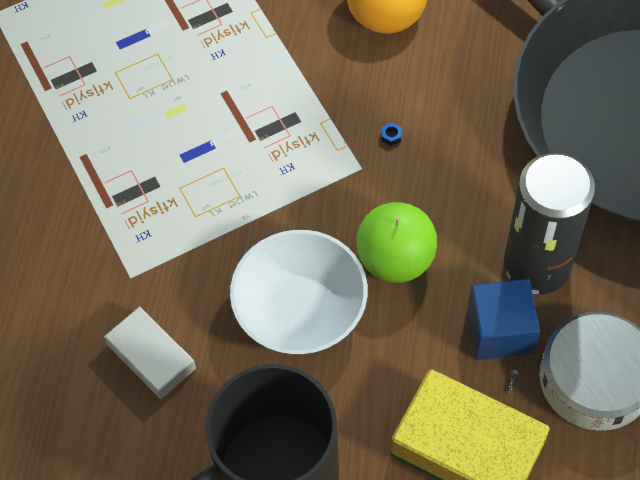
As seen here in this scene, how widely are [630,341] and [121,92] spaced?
1.558ft

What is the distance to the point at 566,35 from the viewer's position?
117.6 cm

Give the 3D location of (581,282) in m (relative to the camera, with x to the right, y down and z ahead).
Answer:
(0.206, 0.033, 1.091)

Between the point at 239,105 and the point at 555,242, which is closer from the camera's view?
the point at 555,242

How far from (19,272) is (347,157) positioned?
0.927 ft

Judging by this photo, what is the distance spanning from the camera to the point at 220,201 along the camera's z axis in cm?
113.3

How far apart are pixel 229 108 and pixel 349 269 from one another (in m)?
0.19

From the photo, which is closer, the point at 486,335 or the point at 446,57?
the point at 486,335

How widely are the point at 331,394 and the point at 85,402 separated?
0.615ft

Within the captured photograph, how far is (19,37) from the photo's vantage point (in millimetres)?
1215

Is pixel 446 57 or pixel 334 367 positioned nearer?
pixel 334 367

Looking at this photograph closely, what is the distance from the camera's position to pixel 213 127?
1.17 metres

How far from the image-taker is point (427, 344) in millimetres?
1070

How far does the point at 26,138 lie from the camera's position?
1167 mm

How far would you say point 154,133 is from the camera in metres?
1.17

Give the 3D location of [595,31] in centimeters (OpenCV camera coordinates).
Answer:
(23.6, -17.9, 118.9)

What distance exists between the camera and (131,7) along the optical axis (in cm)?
122.7
